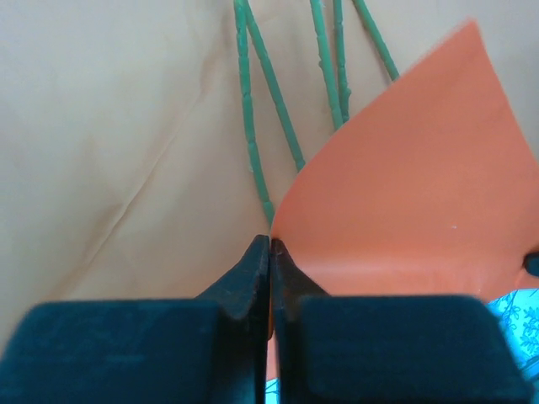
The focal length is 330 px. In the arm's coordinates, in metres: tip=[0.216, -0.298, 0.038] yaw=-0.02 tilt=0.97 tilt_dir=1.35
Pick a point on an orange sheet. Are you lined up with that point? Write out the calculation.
Orange sheet: pixel (416, 202)
Going straight down, the gripper lands at: (255, 241)
Error right in the picture ≈ 0.086 m
Error up in the picture ≈ 0.022 m
Picture right, in the arm's axes = (cos(yaw), sin(yaw)) = (cos(-0.02), sin(-0.02)) = (1.000, -0.020)
Picture up, in the arm's axes = (-sin(yaw), cos(yaw)) = (0.020, 1.000)
Move = error right × picture right + error up × picture up = 0.086 × (1.000, -0.020) + 0.022 × (0.020, 1.000) = (0.086, 0.020) m
Goal = tip + move = (0.216, -0.298) + (0.086, 0.020) = (0.302, -0.278) m
Length of the move = √(0.086² + 0.020²) = 0.088 m
Lined up (within 0.02 m)? 0.088 ≥ 0.02, so no
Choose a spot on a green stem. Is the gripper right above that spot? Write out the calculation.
Green stem: pixel (242, 45)
Going straight down, the gripper lands at: (255, 241)
Error right in the picture ≈ -0.009 m
Error up in the picture ≈ 0.103 m
Picture right, in the arm's axes = (cos(yaw), sin(yaw)) = (cos(-0.02), sin(-0.02)) = (1.000, -0.020)
Picture up, in the arm's axes = (-sin(yaw), cos(yaw)) = (0.020, 1.000)
Move = error right × picture right + error up × picture up = -0.009 × (1.000, -0.020) + 0.103 × (0.020, 1.000) = (-0.007, 0.103) m
Goal = tip + move = (0.216, -0.298) + (-0.007, 0.103) = (0.209, -0.195) m
Length of the move = √((-0.007)² + 0.103²) = 0.103 m
Lined up (within 0.02 m)? 0.103 ≥ 0.02, so no
